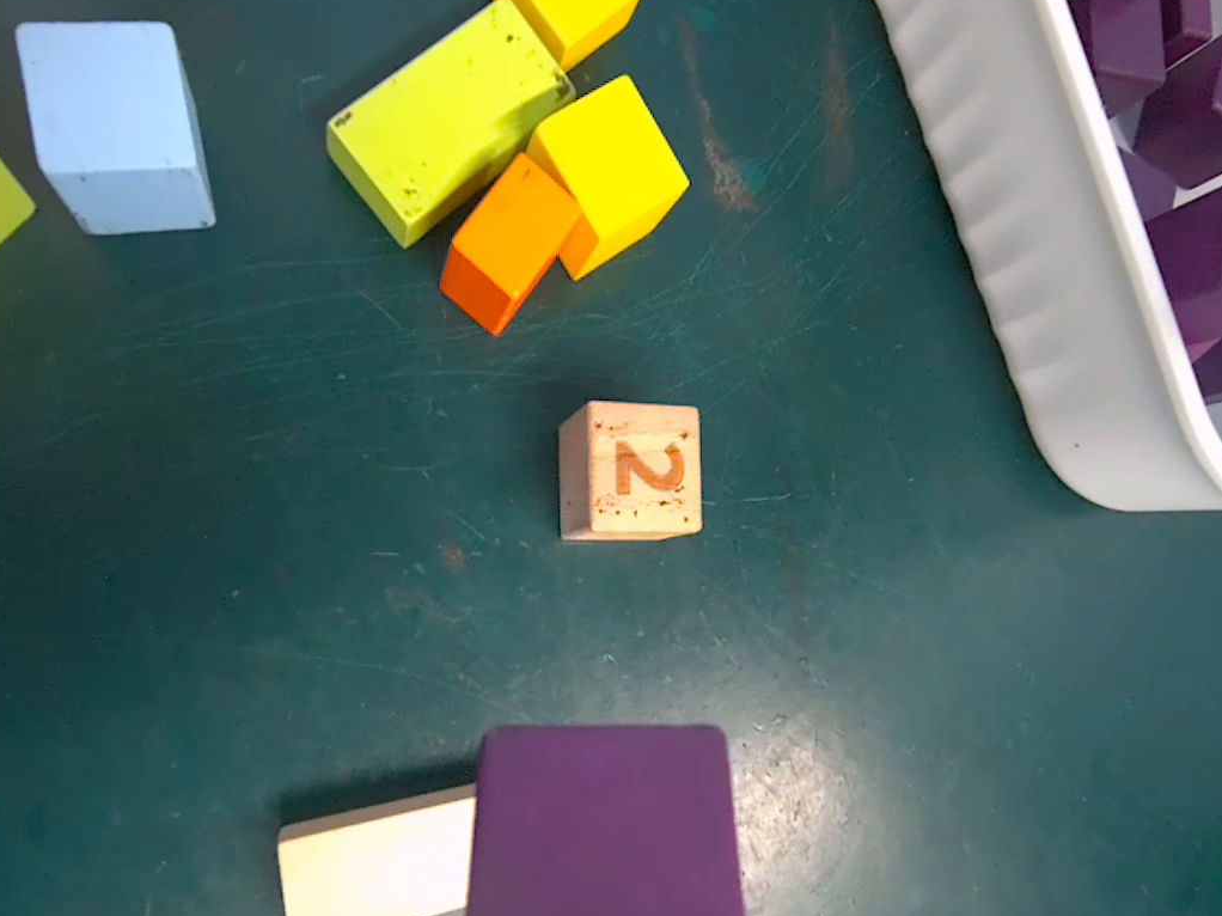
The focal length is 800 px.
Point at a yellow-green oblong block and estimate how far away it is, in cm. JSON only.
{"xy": [422, 139], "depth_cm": 19.9}
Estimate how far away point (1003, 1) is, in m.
0.214
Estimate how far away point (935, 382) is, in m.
0.261
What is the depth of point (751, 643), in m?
0.236
